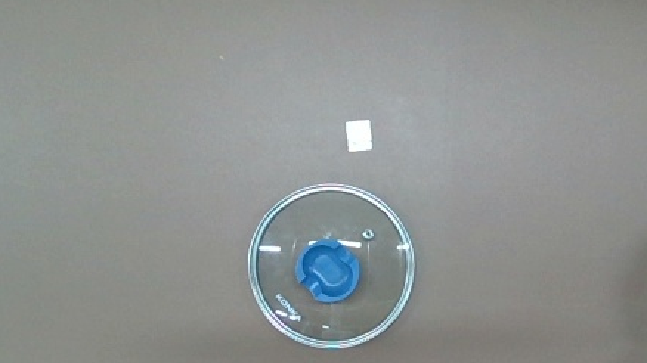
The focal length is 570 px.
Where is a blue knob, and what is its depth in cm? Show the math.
Position in the image: (327, 269)
Edge pixels: (306, 249), (351, 293)
Apparent size = sqrt((351 - 306)**2 + (293 - 249)**2) = 63 px
Actual size ~ 6.1 cm
Distance from the camera = focal length * actual size / apparent size = 570 * 6.1 / 63 = 55.2 cm
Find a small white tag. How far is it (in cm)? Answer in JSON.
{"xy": [356, 129], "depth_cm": 58.8}
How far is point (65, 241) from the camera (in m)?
0.593
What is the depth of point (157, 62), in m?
0.580
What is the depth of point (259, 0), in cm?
57.7
